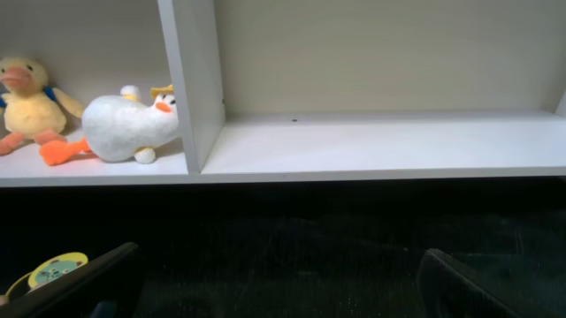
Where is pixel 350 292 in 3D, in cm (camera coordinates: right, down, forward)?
(6.6, 12.6, 27.6)

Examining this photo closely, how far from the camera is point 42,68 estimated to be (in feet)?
1.309

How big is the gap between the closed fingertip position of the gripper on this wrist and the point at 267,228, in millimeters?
264

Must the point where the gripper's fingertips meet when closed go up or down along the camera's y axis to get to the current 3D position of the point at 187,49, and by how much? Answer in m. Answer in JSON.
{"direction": "up", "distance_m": 0.143}

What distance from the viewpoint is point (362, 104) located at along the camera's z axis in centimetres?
47.9

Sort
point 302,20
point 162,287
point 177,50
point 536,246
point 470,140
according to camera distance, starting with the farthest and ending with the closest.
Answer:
1. point 302,20
2. point 470,140
3. point 536,246
4. point 162,287
5. point 177,50

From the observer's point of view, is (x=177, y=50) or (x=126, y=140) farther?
(x=126, y=140)

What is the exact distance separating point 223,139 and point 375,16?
280 mm

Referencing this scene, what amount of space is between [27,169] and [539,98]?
0.744 m

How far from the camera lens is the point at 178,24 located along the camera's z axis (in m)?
0.261

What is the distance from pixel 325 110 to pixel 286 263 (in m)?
0.270

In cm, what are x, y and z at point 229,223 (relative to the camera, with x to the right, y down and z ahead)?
(-6.6, 7.9, 36.9)

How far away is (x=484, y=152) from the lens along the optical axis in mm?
352

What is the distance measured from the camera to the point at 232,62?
1.441 feet

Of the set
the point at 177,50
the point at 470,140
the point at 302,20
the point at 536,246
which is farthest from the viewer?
the point at 302,20

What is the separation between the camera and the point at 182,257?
0.322 m

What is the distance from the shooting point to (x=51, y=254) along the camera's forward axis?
333mm

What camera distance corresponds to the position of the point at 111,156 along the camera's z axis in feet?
1.100

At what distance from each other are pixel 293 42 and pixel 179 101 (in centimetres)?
22.0

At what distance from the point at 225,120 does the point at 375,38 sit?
25.9 cm

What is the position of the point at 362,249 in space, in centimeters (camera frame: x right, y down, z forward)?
(9.0, 9.8, 32.3)

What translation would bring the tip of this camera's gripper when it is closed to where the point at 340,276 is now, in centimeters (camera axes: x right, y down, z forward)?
(6.0, 8.6, 19.3)

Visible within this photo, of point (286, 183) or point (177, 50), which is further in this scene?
point (286, 183)

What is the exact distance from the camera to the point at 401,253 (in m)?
0.316

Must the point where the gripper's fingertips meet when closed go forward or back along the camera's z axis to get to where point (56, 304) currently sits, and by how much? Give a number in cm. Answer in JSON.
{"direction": "back", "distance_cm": 3.7}

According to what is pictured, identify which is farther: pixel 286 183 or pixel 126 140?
pixel 286 183

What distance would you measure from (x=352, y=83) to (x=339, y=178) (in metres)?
0.206
